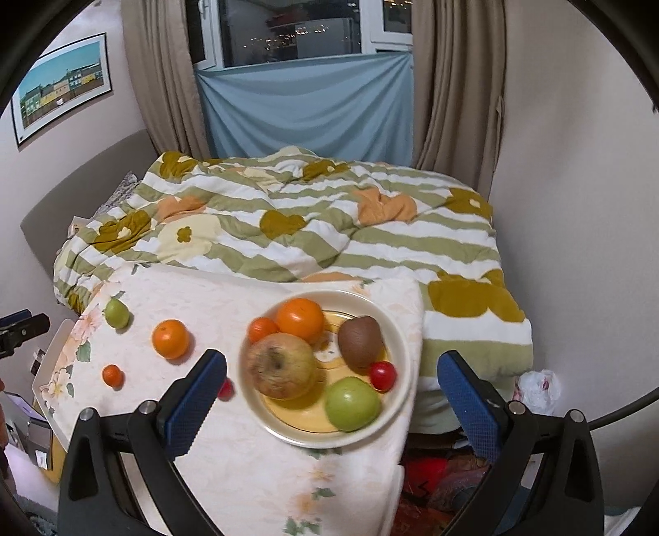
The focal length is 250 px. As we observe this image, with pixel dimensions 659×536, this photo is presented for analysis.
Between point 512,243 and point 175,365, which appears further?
point 512,243

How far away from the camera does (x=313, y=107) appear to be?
3.947 ft

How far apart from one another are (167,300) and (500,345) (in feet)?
2.028

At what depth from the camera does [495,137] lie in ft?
2.796

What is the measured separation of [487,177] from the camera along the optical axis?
1.006m

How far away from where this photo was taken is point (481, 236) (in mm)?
703

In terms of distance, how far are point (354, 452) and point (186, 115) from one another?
1754mm

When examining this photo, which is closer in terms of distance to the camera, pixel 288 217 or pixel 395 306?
pixel 395 306

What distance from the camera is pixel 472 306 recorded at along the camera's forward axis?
0.447m

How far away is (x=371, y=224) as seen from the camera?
80.5 centimetres

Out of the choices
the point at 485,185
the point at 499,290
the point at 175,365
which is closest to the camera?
the point at 175,365

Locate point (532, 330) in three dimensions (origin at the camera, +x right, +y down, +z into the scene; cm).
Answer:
(65.6, 15.8, 61.6)

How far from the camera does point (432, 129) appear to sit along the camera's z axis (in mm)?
1009

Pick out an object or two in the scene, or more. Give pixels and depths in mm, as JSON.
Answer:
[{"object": "mandarin", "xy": [262, 328], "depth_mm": 281}, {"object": "red tomato", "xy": [383, 375], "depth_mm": 251}, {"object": "apple", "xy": [282, 365], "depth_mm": 232}, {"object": "green fruit", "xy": [352, 402], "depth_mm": 216}, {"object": "plate", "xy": [402, 342], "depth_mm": 276}, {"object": "kiwi", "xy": [361, 340], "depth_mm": 271}]

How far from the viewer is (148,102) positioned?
39.83 inches

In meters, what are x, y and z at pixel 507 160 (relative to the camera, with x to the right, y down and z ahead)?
(0.780, -0.536, 0.819)

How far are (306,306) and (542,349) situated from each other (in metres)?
0.726

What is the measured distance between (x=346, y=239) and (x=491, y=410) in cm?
70.8
